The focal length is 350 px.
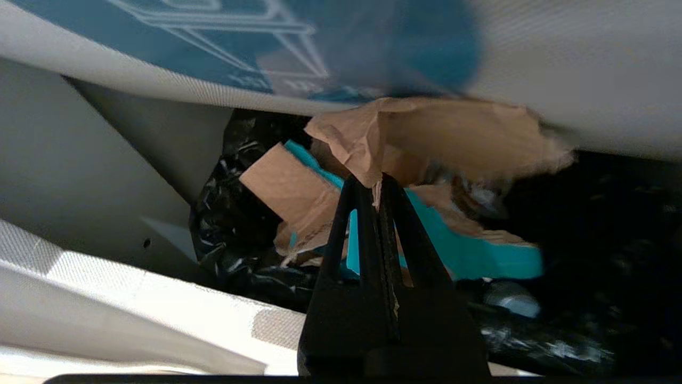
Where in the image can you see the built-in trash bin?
[134,70]

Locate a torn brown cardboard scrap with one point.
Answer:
(426, 138)

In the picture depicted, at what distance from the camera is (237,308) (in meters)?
0.182

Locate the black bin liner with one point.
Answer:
(235, 239)
